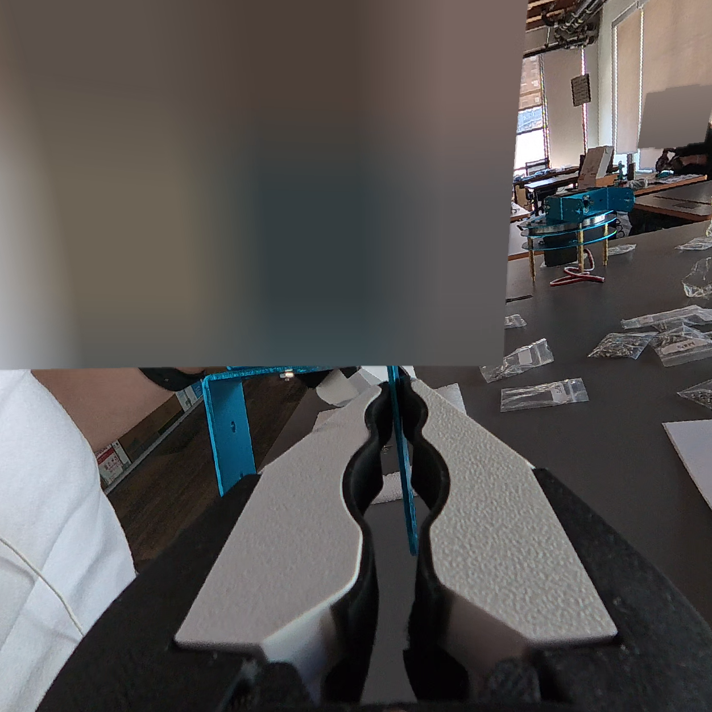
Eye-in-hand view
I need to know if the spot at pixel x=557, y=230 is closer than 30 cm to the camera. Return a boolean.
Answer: False
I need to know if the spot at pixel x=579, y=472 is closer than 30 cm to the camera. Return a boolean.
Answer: True
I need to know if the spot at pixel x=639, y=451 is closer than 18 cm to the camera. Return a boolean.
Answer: False
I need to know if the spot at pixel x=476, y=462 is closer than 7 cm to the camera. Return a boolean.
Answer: False
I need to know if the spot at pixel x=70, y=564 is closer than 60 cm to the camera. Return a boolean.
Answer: True
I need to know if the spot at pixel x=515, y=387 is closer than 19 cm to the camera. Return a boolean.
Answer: False
